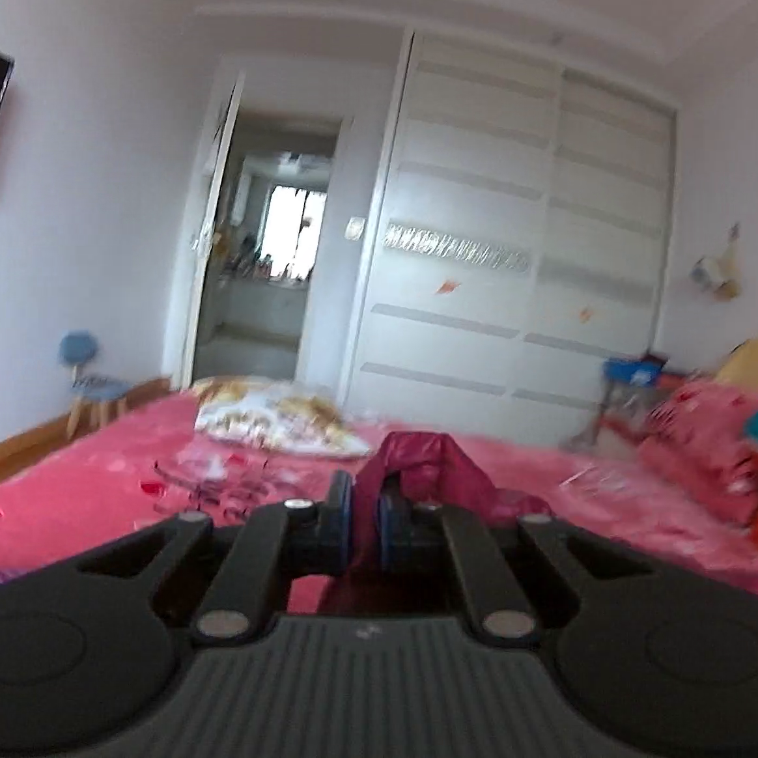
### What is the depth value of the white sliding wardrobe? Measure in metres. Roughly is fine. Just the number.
2.1

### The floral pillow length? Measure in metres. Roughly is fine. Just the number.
0.3

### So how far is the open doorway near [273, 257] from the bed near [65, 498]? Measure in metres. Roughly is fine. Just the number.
2.4

